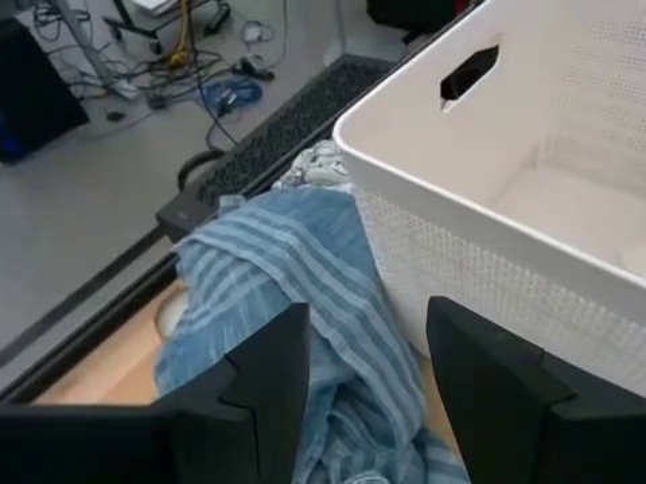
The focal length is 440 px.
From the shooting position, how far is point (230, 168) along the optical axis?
85.1 centimetres

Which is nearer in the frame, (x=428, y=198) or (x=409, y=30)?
(x=428, y=198)

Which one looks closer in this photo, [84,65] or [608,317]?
[608,317]

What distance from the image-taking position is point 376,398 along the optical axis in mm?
277

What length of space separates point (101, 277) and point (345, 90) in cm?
126.5

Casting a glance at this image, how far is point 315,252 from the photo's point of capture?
1.063 feet

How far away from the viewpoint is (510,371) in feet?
0.220

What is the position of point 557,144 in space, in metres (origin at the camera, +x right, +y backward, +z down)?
(0.245, -0.451, -0.102)

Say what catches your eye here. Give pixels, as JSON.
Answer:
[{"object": "blue striped garment", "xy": [298, 296]}]

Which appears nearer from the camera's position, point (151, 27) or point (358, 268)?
point (358, 268)

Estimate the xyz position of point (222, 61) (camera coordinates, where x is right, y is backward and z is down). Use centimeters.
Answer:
(-56.4, -245.5, -101.7)

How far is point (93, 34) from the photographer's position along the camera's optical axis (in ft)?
8.987

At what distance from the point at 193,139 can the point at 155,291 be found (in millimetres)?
1881

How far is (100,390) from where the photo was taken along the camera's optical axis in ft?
1.331

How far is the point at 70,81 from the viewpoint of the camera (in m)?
2.575

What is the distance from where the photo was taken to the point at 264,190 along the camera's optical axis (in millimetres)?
523

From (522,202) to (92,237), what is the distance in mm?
1878

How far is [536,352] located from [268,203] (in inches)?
12.14
